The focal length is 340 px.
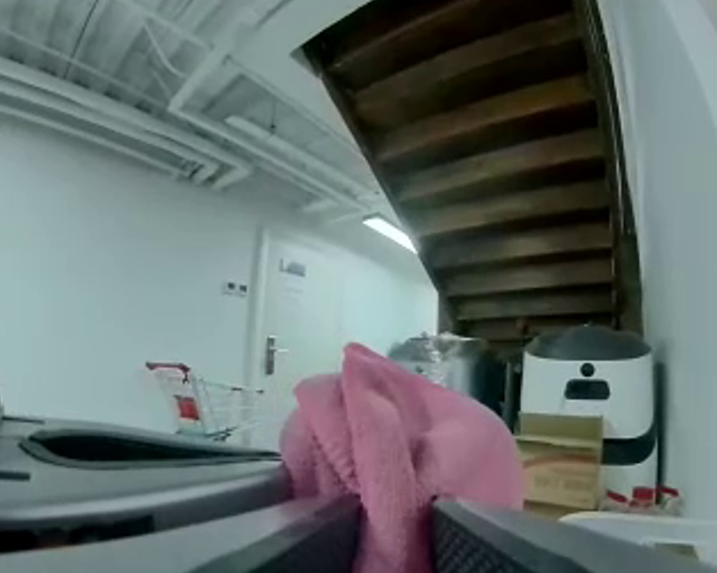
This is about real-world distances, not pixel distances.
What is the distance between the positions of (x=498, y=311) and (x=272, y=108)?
2104 mm

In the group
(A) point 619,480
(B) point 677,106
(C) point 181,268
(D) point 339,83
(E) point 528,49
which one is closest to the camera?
(B) point 677,106

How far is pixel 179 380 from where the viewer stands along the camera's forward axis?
2.00 meters

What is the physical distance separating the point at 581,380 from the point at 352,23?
6.206ft

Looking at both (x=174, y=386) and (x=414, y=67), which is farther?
(x=174, y=386)

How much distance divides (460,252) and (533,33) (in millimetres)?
1339

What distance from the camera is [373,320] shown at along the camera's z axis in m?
3.99

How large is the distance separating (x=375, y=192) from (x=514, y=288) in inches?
59.88

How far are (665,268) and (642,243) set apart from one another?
73.3 cm

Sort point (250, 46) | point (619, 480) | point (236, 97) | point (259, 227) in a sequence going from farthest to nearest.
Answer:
point (259, 227), point (236, 97), point (250, 46), point (619, 480)

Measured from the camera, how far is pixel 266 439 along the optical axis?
8.835 ft

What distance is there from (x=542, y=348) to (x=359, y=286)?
2.76 meters

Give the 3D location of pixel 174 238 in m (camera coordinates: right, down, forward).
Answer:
(-1.305, -0.356, 2.356)

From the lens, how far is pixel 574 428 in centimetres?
95.1

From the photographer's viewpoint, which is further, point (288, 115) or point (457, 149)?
point (288, 115)

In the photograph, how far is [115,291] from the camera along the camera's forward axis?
78.76 inches

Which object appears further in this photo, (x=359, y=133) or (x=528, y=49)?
(x=359, y=133)

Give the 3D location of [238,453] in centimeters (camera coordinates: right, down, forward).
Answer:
(-4.5, 6.0, 11.6)

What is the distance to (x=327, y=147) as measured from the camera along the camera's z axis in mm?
2518

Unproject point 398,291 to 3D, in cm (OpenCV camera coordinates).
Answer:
(51.4, 5.4, 444.8)

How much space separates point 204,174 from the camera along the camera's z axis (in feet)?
7.83

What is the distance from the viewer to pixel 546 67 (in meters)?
1.28

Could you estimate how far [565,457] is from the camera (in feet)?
2.85
